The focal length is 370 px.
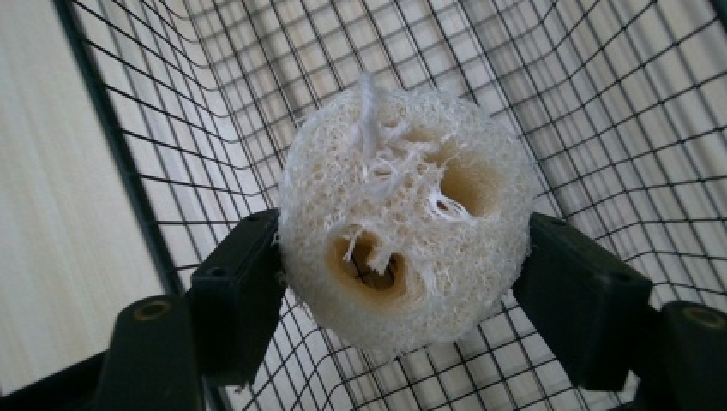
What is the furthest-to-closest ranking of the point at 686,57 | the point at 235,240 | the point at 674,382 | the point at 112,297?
the point at 112,297
the point at 686,57
the point at 235,240
the point at 674,382

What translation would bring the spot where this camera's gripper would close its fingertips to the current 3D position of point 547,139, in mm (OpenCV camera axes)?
(71, -35, 48)

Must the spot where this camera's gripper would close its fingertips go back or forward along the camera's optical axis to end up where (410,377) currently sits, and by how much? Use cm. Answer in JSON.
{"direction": "forward", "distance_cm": 5.0}

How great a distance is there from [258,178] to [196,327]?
0.371 ft

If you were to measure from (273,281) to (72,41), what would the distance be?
0.08 m

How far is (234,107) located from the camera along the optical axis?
175 millimetres

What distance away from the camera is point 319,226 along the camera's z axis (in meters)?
0.07

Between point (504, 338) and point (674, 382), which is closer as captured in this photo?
point (674, 382)

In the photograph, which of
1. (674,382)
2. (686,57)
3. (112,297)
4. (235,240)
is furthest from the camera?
(112,297)

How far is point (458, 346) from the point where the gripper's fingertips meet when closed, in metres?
0.08

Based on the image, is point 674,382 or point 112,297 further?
point 112,297

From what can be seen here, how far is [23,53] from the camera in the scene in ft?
0.61

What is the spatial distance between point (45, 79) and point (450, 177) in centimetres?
21.7

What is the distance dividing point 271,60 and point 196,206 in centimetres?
7.7

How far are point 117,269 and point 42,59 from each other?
11.3 centimetres

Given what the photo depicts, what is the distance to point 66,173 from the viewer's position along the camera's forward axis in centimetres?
18.2

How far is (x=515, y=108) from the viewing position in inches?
6.40

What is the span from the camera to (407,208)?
2.72 inches

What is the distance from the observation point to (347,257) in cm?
7.2

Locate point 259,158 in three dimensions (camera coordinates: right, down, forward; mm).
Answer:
(-48, -22, 173)

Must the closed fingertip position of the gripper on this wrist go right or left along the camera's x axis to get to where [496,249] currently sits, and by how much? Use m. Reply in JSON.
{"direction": "right", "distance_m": 0.017}

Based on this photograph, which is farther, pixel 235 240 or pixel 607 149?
pixel 607 149

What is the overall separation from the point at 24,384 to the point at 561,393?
24.8 centimetres

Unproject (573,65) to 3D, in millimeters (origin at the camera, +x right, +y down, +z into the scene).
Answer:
(91, -61, 161)

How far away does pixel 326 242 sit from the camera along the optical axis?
0.07 m

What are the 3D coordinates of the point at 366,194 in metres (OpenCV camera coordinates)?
(0.001, -0.002, 0.068)

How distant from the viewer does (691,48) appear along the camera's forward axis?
156mm
